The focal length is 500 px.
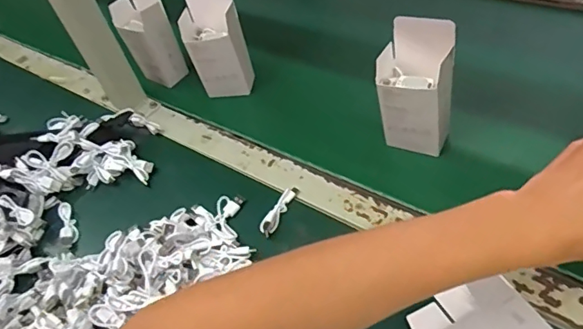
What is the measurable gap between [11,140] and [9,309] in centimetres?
26.2

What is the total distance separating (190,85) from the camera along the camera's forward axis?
73.7 centimetres

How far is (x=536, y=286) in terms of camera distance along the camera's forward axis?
1.450 feet

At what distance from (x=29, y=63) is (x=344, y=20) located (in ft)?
1.743

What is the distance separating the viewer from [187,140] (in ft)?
2.110

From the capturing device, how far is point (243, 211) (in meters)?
0.554

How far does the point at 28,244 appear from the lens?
565mm

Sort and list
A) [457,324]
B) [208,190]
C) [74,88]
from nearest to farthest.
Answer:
[457,324], [208,190], [74,88]

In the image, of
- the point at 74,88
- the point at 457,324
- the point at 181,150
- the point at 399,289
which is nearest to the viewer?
the point at 399,289

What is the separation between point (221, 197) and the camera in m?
0.560

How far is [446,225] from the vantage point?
337 mm

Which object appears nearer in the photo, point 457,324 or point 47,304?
point 457,324

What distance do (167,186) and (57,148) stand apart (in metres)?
0.158

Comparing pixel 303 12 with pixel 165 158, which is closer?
pixel 165 158

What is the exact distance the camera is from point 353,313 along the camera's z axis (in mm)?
317

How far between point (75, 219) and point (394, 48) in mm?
409

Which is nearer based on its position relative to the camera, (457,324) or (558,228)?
(558,228)

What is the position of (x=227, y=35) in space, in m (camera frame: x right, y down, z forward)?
(-0.083, -0.167, 0.634)

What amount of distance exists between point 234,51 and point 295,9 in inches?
8.59

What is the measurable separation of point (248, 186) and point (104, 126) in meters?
0.228

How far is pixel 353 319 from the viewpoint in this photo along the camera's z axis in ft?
1.045

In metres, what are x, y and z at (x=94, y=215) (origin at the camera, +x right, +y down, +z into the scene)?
(-0.231, 0.059, 0.595)

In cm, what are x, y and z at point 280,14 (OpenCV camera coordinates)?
(-1.8, -24.7, 80.9)
